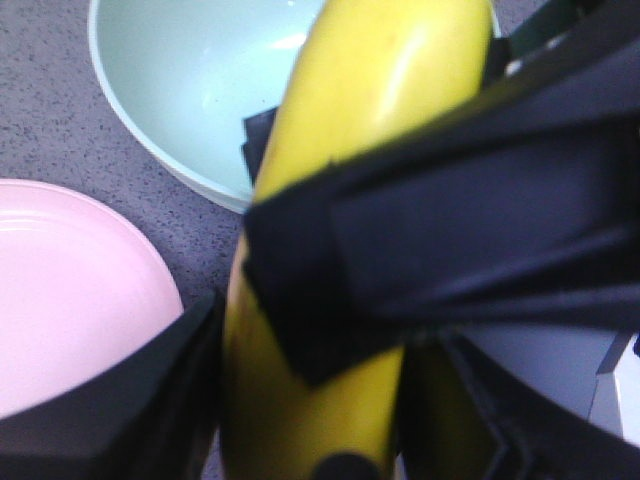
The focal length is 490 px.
which one is more distant pixel (x=575, y=113) or pixel (x=224, y=366)
Reply in plain English. Answer: It would be pixel (x=224, y=366).
Pixel (x=57, y=342) or pixel (x=483, y=51): which one is farther away from the camera? Reply in plain English. Answer: I think pixel (x=57, y=342).
I'm checking: pixel (x=229, y=172) further than 0.2 meters from the camera? Answer: Yes.
What depth would a depth sensor at the camera report for pixel (x=65, y=435)? Roughly is fine. Reply in plain English. Answer: Roughly 0.06 meters from the viewpoint.
How far does pixel (x=65, y=435) sit from pixel (x=483, y=51)? Roughly is fine. Reply in plain English. Answer: Somewhere around 0.09 meters.
How far is it from pixel (x=224, y=366) over to pixel (x=57, y=342)? Roughly is fine. Reply in plain English. Answer: Around 0.19 meters, point to point.
Find the depth of pixel (x=430, y=279). Roughly is fine. Reply in plain English. Answer: Pixel (x=430, y=279) sits about 0.08 meters away.
